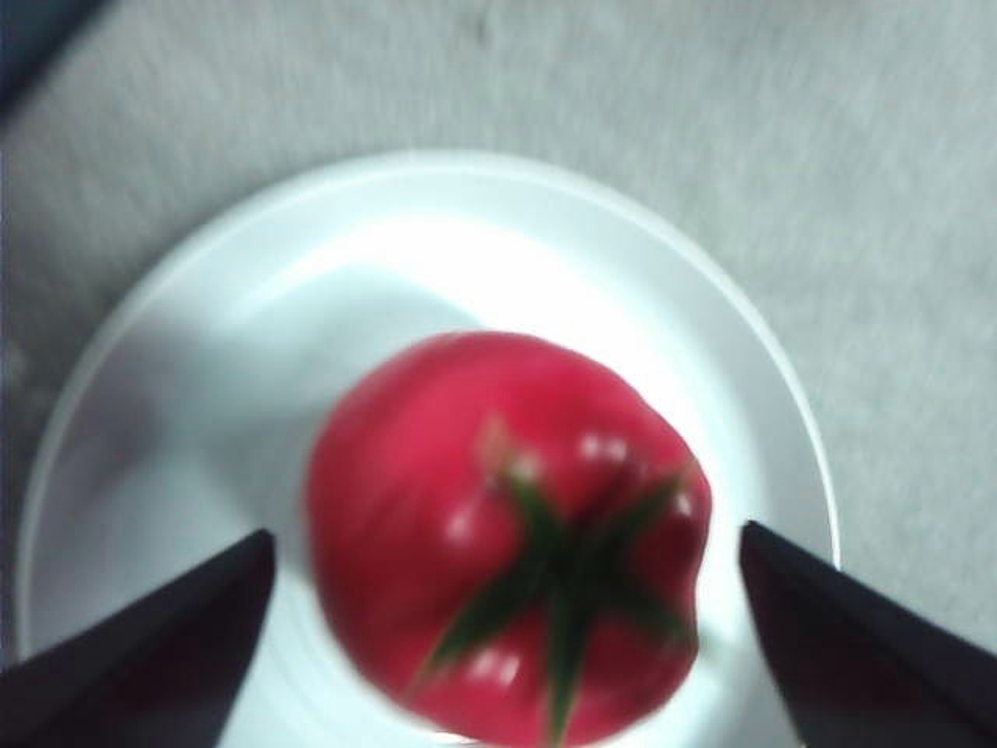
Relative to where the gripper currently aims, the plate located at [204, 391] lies 7 centimetres left and 1 centimetre up.
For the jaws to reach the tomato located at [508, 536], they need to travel 0 centimetres left, 1 centimetre up and 1 centimetre back.
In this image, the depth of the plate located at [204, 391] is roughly 17 centimetres.
